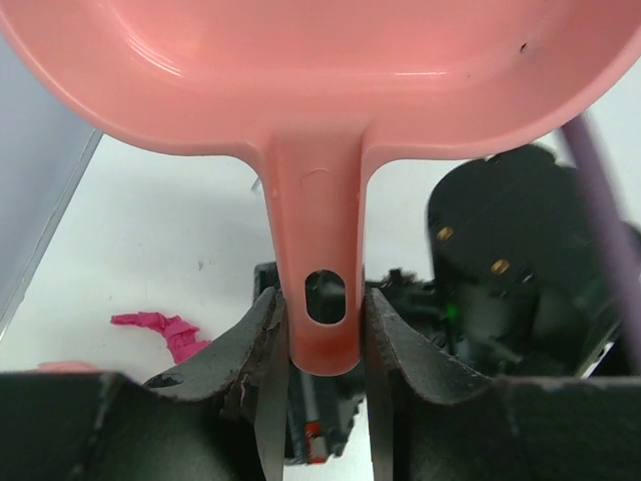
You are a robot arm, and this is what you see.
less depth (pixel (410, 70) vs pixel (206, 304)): pixel (410, 70)
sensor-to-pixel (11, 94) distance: 447 mm
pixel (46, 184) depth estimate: 477 mm
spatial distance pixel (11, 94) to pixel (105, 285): 218 mm
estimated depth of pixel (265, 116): 109 mm
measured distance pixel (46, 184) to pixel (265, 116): 465 mm
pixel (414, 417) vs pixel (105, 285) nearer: pixel (414, 417)
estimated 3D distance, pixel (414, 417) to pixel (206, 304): 386 mm
